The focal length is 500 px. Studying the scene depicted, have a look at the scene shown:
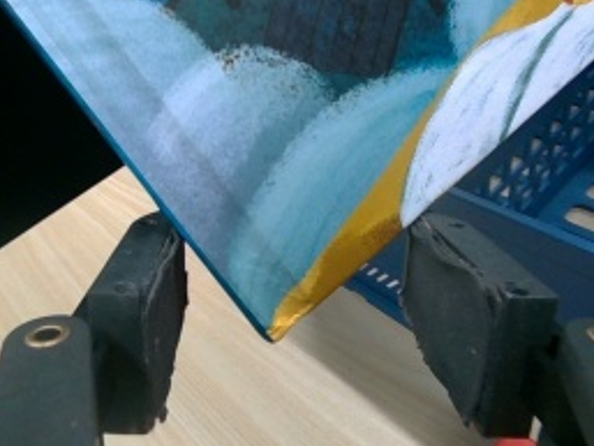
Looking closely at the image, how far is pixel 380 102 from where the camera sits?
8.7cm

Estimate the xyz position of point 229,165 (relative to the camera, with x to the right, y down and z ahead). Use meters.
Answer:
(-0.011, -0.010, 0.082)

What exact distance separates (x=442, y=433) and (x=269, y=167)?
17.9 cm

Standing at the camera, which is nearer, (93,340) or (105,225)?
(93,340)

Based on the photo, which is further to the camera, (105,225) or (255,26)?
(105,225)

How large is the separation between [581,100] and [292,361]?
196 millimetres

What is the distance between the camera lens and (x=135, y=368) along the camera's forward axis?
0.229ft

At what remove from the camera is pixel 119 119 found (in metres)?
0.075

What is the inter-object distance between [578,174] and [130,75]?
0.992 ft

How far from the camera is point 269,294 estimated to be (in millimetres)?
87

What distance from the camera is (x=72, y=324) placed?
0.214ft

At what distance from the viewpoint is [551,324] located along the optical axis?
0.233 ft

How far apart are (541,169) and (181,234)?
0.236 meters

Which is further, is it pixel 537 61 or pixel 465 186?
pixel 465 186

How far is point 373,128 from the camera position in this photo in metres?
0.087

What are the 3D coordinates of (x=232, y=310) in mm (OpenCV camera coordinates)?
(-37, 50, 284)

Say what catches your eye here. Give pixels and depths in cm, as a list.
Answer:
- book (317,75): 8.3 cm

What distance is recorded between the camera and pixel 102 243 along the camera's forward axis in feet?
1.131
